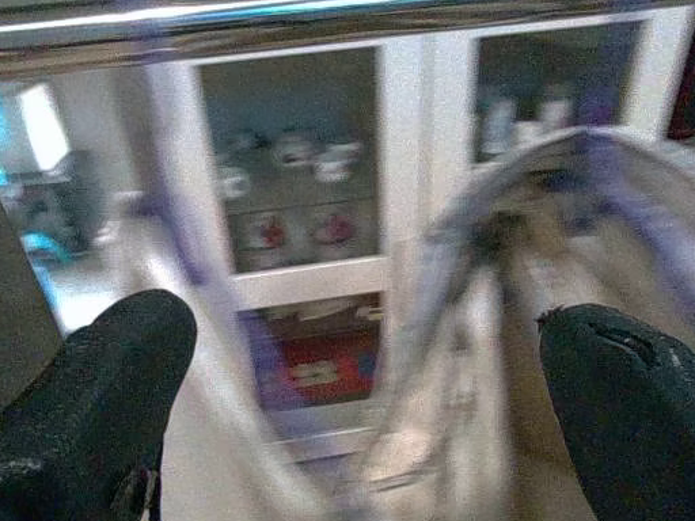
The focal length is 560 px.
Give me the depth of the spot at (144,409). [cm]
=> Approx. 7.7 cm.
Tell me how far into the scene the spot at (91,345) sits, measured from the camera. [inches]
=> Approx. 2.9 in.
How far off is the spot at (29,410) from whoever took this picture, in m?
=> Approx. 0.062 m.
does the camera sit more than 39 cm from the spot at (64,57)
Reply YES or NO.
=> NO.
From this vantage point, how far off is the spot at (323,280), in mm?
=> Approx. 860 mm.
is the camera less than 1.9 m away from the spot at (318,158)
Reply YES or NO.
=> YES.
